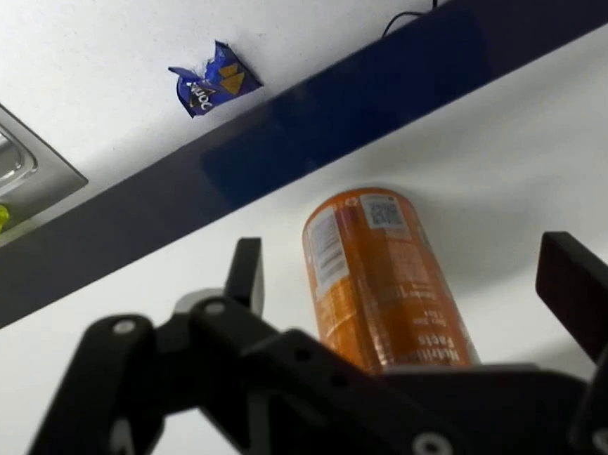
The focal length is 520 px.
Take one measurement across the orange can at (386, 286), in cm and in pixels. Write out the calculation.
True span ≈ 5.5 cm
Opposite edges: (316, 315), (439, 265)
Apparent span = sqrt((439 - 316)^2 + (315 - 265)^2) = 133 px
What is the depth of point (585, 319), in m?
0.135
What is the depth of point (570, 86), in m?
0.213
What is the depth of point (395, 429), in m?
0.073
